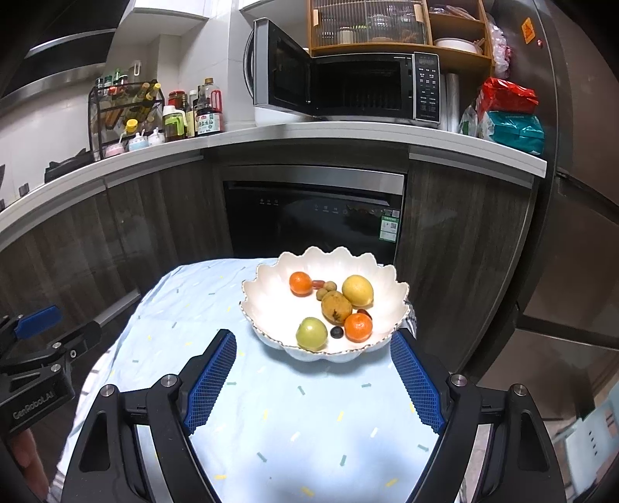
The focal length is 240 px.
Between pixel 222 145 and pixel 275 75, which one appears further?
pixel 222 145

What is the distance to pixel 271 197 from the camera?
0.688 m

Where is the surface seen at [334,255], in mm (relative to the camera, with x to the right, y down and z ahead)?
(45, -24, 507)

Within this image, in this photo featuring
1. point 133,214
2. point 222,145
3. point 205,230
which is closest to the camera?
point 133,214

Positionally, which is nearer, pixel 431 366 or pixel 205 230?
pixel 431 366

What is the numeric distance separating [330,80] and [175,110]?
2.124 feet

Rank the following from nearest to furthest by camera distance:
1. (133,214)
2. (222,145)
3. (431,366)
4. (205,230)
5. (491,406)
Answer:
1. (491,406)
2. (431,366)
3. (133,214)
4. (222,145)
5. (205,230)

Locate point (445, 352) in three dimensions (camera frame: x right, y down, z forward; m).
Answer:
(0.439, 0.283, 0.664)

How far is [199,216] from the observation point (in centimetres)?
74.6

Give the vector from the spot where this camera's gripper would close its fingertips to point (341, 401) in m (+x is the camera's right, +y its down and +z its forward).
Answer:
(0.037, 0.141, 0.148)

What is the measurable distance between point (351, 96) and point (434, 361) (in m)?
0.855

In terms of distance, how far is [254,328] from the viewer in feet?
1.007

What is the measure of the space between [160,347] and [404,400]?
40.2 centimetres

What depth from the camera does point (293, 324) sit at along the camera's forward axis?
0.402 metres

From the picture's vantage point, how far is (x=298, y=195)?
64.4 cm

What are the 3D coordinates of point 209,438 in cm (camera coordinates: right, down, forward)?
(-13.0, 21.6, 22.0)

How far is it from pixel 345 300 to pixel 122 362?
423 millimetres

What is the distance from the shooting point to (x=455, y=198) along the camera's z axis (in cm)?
45.7

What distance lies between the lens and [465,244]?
493mm

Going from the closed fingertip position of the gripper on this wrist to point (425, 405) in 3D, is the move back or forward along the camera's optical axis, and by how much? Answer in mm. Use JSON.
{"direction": "back", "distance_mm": 58}

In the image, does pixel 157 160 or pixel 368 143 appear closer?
pixel 368 143

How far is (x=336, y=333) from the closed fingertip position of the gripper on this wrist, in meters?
0.254

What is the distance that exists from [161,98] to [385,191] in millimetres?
1026

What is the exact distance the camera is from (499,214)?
1.363 feet

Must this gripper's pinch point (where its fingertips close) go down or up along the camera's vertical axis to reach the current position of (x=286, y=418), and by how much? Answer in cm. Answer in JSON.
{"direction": "down", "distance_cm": 15.6}

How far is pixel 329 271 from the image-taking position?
1.644ft

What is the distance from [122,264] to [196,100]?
69.3 centimetres
